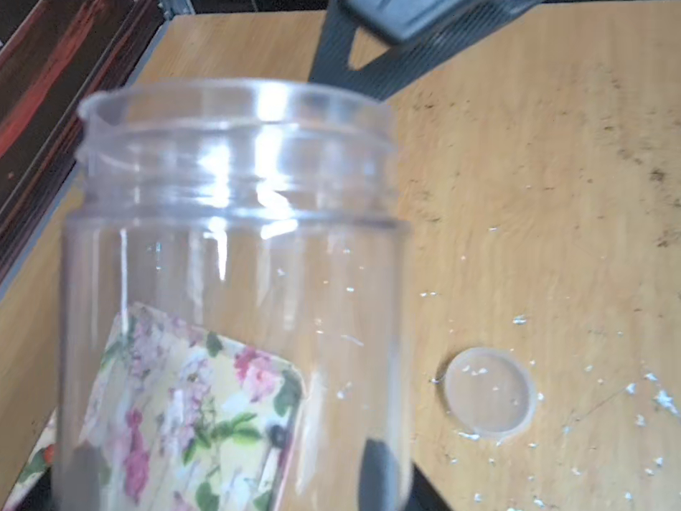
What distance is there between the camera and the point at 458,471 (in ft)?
1.193

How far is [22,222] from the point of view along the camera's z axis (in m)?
0.494

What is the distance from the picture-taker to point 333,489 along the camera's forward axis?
66mm

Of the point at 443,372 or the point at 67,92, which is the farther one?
the point at 67,92

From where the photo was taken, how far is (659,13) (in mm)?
534

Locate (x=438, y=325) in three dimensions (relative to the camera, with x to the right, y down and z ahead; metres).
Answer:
(0.069, 0.048, 0.409)

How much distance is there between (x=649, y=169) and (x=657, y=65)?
114 millimetres

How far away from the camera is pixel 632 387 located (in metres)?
0.381

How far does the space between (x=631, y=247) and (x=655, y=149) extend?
3.69 inches

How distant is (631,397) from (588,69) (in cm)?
28.7

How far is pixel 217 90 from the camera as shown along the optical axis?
0.190 ft

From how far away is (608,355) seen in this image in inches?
15.37

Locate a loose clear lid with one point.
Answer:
[490, 393]

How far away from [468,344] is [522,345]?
35 mm

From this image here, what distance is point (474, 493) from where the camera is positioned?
35.8 centimetres

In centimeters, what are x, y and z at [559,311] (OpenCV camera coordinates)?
(15.0, 3.4, 40.8)

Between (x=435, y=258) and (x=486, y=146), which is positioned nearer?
(x=435, y=258)

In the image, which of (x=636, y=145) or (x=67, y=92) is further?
(x=67, y=92)
